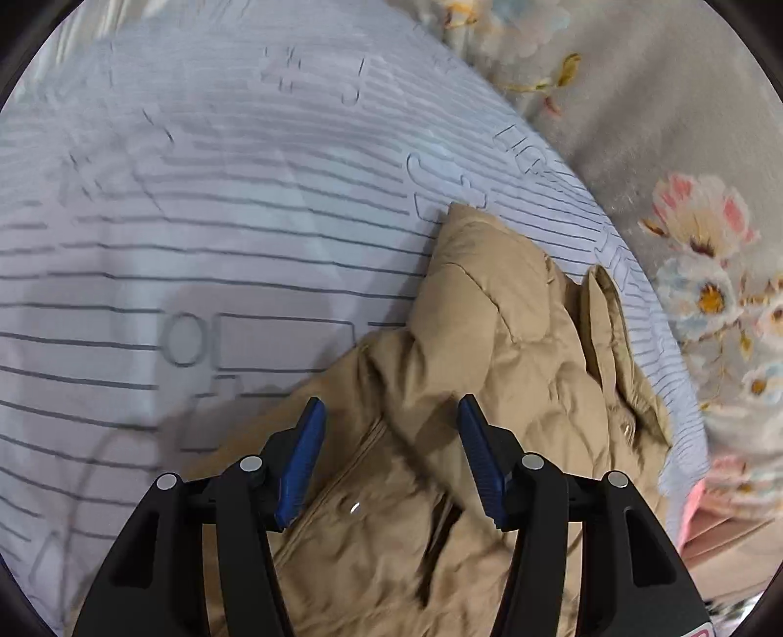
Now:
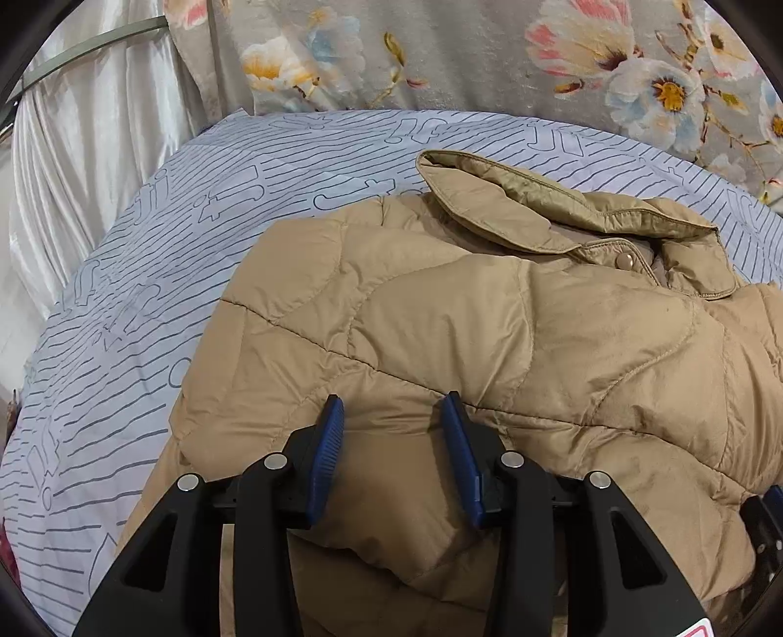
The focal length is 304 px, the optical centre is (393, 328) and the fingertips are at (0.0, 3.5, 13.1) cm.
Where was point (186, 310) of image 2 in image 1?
[202, 217]
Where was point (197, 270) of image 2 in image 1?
[236, 154]
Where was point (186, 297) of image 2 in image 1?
[208, 193]
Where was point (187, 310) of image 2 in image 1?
[203, 219]
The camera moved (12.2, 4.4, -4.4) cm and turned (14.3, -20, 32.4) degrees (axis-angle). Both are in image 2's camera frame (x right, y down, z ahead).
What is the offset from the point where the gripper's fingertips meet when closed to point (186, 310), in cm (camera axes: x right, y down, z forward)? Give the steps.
Match in image 1: (202, 217)
Lens distortion: too large to triangulate
Depth by eye ~ 22.2 cm
Right of the camera ~ -18.3 cm
Down from the camera ~ -1.6 cm
From the fingertips = (right, down, depth) - fingertips = (-18.3, -1.6, 22.2) - (0.0, 3.5, 13.1) = (-18.3, -5.1, 9.1) cm
Is that point where the fingertips would close? no
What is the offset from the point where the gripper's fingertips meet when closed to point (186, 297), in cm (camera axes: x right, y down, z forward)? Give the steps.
Match in image 1: (208, 193)
Lens distortion: too large to triangulate
Depth by eye ~ 23.6 cm
Right of the camera ~ -19.5 cm
Down from the camera ~ -3.0 cm
From the fingertips = (right, down, depth) - fingertips = (-19.5, -3.0, 23.6) - (0.0, 3.5, 13.1) = (-19.5, -6.5, 10.5) cm
Is that point where the fingertips would close? no
